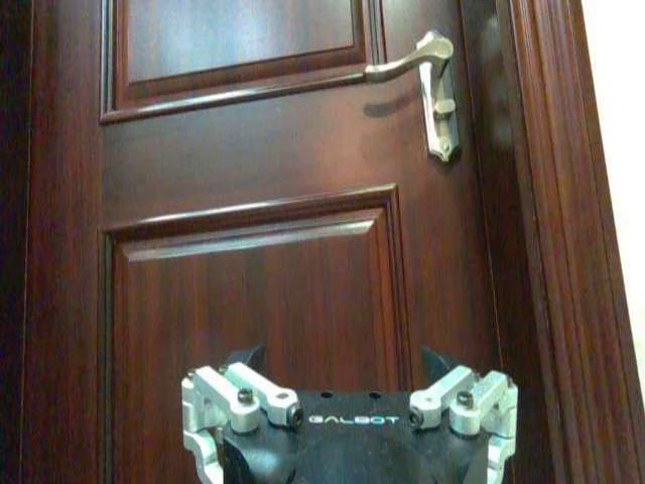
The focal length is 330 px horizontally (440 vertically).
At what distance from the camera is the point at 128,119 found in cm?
50.6

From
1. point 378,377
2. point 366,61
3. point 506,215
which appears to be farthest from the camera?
point 366,61

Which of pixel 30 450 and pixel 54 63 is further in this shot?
pixel 54 63

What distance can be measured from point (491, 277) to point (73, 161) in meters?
0.628

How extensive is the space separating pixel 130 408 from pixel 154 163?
0.270 metres

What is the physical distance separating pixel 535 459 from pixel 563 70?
1.020ft

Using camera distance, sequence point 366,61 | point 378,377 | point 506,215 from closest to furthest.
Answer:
1. point 506,215
2. point 378,377
3. point 366,61

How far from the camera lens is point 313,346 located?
0.453 m

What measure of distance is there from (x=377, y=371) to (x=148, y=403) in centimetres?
32.5

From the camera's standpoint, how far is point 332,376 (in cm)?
44.7

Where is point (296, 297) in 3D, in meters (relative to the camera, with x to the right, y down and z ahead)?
(-0.043, 0.055, 0.461)

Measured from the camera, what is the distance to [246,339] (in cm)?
46.1

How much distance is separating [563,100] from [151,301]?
1.803 ft

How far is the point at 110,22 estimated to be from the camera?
1.732ft

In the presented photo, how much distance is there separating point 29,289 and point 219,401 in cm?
52.4

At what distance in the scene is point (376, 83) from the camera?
47.7 centimetres

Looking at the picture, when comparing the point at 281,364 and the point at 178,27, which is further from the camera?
the point at 178,27

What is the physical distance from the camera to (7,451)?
449 millimetres

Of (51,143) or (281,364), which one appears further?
(51,143)

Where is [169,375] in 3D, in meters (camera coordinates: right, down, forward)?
(-0.225, 0.139, 0.464)

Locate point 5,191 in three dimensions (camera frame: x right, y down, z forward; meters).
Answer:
(-0.464, -0.059, 0.470)

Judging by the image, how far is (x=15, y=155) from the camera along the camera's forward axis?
488mm

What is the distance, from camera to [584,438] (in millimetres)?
308
